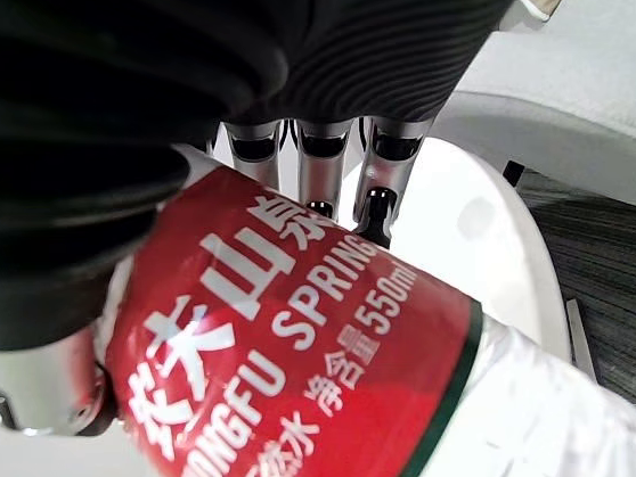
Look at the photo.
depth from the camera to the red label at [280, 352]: 6.5 centimeters
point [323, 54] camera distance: 6.2 centimeters
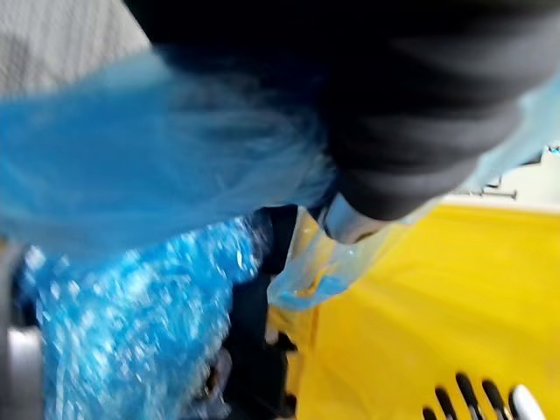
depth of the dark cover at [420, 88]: 4.4 centimeters
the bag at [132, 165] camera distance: 8.7 centimeters
